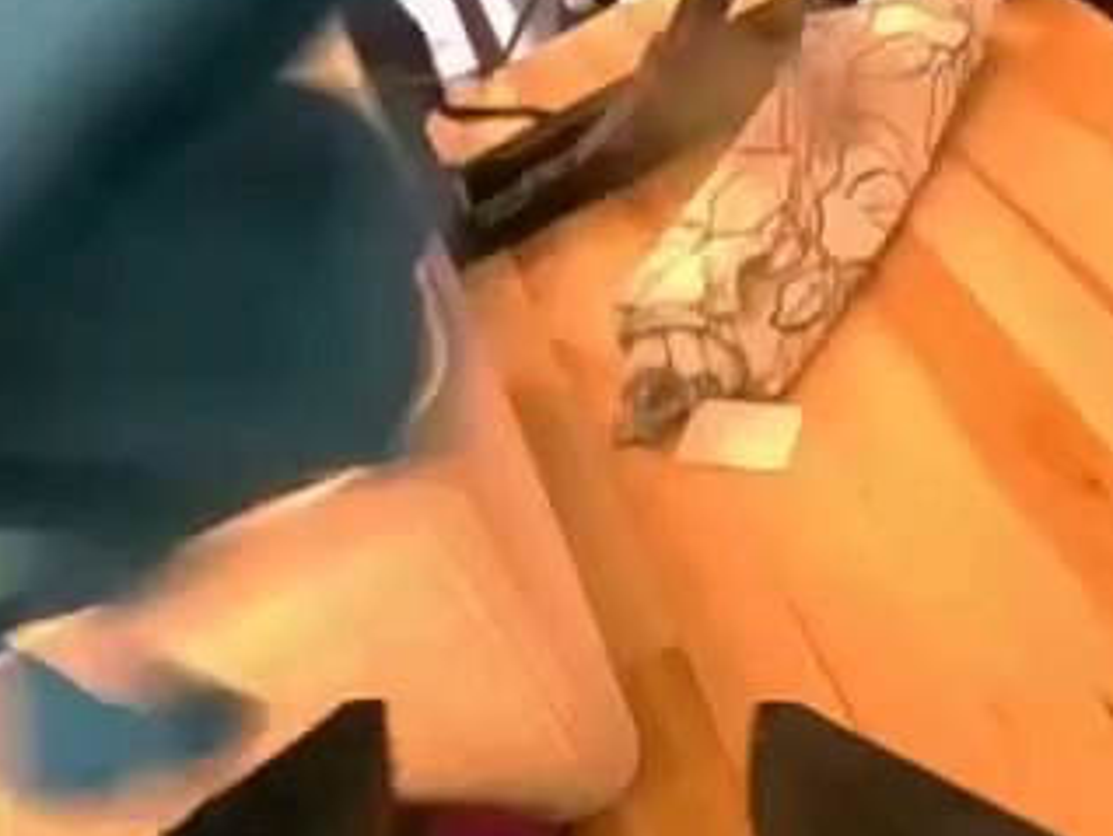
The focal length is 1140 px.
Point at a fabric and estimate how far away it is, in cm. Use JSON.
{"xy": [740, 288], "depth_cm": 49.2}
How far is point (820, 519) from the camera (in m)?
0.457
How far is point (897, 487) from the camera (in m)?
0.451
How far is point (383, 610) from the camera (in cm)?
29.0
